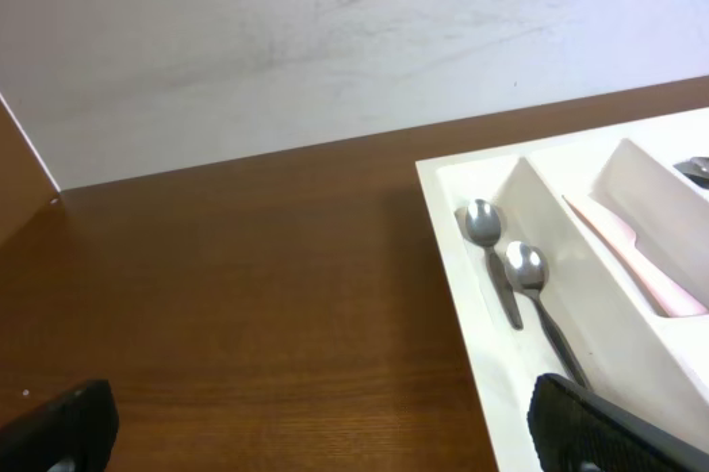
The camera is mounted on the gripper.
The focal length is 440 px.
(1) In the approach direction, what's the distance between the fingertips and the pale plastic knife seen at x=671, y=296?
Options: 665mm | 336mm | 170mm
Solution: 170mm
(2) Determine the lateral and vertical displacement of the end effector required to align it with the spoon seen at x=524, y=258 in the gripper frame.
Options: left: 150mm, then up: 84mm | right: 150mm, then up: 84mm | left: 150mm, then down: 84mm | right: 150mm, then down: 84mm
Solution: right: 150mm, then down: 84mm
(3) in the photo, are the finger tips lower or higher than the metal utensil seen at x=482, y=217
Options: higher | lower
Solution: lower
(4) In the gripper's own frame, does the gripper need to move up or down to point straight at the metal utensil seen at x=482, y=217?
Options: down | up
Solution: down
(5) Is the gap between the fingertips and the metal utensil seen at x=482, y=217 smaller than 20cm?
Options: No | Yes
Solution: No
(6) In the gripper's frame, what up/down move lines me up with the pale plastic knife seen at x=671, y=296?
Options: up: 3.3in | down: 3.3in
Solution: down: 3.3in
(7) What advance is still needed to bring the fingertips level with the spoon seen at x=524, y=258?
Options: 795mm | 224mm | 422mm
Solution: 224mm
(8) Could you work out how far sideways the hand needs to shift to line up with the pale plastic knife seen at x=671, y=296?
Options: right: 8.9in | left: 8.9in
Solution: right: 8.9in
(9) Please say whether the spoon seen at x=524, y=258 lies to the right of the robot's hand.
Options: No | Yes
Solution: Yes
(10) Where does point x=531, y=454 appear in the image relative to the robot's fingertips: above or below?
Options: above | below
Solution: below
